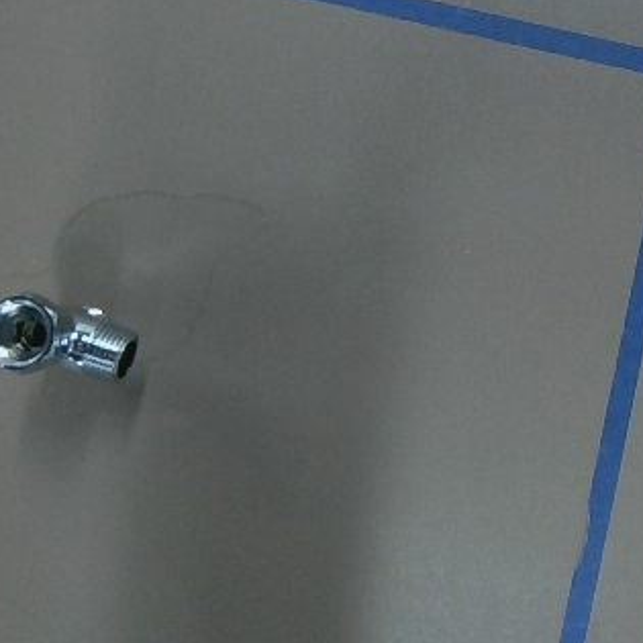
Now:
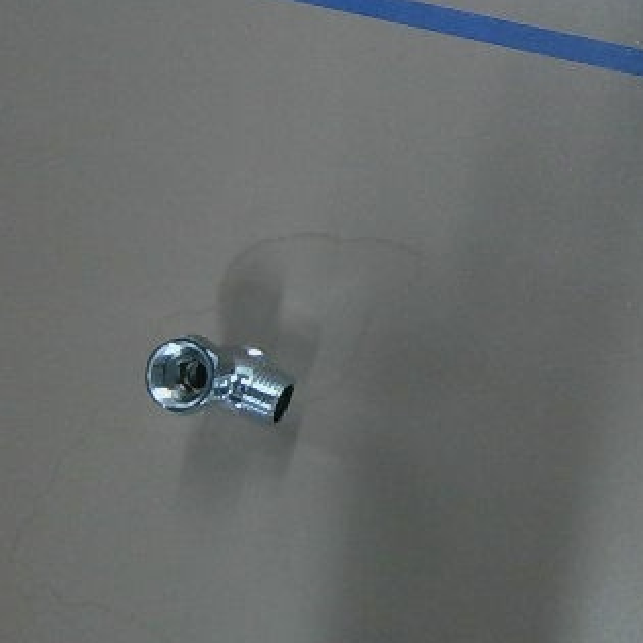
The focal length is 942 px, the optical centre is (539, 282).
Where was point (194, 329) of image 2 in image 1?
[31, 288]
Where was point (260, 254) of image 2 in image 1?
[96, 212]
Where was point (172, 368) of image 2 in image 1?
[9, 326]
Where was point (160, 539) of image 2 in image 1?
[2, 503]
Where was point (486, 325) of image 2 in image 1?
[330, 276]
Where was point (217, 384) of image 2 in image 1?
[57, 342]
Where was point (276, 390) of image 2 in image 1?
[119, 347]
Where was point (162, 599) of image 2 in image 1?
[7, 561]
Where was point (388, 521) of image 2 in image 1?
[239, 470]
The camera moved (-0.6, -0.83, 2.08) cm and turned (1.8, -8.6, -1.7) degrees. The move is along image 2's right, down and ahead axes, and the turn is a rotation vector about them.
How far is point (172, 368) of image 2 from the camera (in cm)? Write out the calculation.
In image 1: (9, 326)
Lens distortion: small
Corrected for the turn = (9, 326) rotated by (-1.8, 8.6, 1.7) degrees = (180, 339)
Disparity in y = 339 - 368 = -29 px
Pixels from centre = 339 - 282 = 57 px
Depth = (focal length × move down - pixels from centre × move ahead) / disparity = (942 × (-0.83) - 57 × 2.08) / (-29) = (-781.86 - 118.56) / (-29) = -900.42 / (-29) = 31.0 cm
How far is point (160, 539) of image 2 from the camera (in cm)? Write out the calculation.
In image 1: (2, 503)
Lens distortion: small
Corrected for the turn = (2, 503) rotated by (-1.8, 8.6, 1.7) degrees = (167, 505)
Disparity in y = 505 - 539 = -34 px
Pixels from centre = 505 - 282 = 223 px
Depth = (focal length × move down - pixels from centre × move ahead) / disparity = (942 × (-0.83) - 223 × 2.08) / (-34) = (-781.86 - 463.84) / (-34) = -1245.7 / (-34) = 36.6 cm
